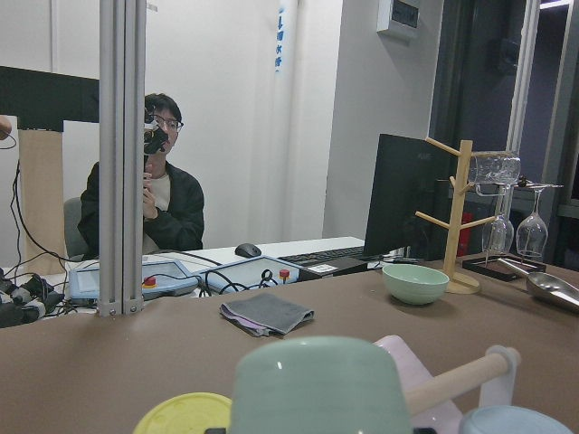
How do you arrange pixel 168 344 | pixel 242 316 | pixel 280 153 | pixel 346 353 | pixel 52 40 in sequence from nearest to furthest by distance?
pixel 346 353 < pixel 168 344 < pixel 242 316 < pixel 52 40 < pixel 280 153

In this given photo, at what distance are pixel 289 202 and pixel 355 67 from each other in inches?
37.80

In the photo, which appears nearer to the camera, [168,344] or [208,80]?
[168,344]

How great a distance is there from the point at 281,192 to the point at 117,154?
2.230 metres

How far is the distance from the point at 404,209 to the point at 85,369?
925 millimetres

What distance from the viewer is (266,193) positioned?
2880 mm

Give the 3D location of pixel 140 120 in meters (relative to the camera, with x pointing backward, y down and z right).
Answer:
(-0.659, -0.155, -0.233)

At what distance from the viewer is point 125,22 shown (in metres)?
0.616

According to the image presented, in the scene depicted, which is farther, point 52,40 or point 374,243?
point 52,40

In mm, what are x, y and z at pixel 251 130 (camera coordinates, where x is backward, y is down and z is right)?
(-2938, -621, -265)

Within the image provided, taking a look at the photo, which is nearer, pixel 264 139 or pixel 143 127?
pixel 143 127

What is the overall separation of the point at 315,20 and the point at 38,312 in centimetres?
229.9

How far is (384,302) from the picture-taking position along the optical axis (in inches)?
33.78

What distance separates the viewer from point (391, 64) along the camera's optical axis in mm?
2715

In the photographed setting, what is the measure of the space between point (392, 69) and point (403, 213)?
1.827 m

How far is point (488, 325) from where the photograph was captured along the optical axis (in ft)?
2.546

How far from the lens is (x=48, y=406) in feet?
1.487

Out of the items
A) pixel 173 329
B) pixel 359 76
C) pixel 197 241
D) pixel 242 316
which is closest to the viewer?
pixel 173 329

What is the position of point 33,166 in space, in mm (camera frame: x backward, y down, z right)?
(-1111, -140, -678)

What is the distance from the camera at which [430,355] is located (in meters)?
0.638

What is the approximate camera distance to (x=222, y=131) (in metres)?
2.809

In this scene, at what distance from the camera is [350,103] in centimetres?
257.5

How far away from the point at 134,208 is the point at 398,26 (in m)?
2.442
